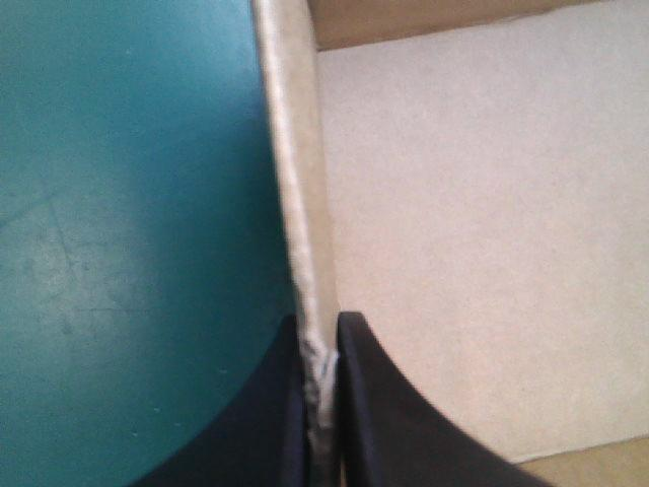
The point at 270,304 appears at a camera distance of nineteen centimetres.
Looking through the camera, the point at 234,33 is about seventeen centimetres away.
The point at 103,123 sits seventeen centimetres from the camera.
